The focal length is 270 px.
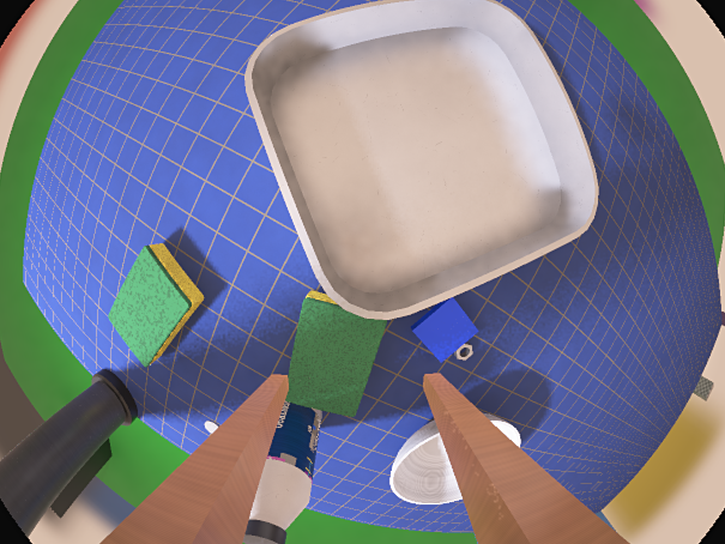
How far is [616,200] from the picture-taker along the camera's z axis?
0.216 metres

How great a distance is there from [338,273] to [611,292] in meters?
0.341

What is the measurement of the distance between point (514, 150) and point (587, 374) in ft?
1.022

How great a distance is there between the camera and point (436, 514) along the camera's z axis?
0.980 ft

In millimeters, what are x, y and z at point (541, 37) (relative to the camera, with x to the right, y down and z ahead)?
(212, -281, 178)

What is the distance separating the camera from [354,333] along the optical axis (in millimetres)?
204

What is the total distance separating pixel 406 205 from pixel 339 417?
218 millimetres

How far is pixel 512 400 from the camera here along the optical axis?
0.255 meters

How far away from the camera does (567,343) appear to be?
0.804 feet

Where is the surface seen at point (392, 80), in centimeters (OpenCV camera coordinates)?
(2.6, -16.7, 19.1)

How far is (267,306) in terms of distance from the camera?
227 millimetres

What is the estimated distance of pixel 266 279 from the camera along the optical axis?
0.729ft

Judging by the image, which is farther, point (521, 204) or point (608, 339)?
point (608, 339)

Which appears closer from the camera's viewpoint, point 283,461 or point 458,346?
point 283,461

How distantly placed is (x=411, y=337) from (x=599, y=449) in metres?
0.543

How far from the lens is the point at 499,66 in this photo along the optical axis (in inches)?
7.35

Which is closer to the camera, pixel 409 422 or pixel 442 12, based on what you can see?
pixel 442 12

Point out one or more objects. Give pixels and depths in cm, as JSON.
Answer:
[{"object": "coin", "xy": [211, 425], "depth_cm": 25.0}, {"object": "bottle", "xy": [284, 478], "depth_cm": 13.9}, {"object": "bin", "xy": [420, 147], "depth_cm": 20.3}, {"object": "sponge", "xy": [332, 356], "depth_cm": 20.8}, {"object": "nut", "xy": [464, 354], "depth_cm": 23.7}, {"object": "bowl", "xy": [432, 466], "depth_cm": 25.8}]
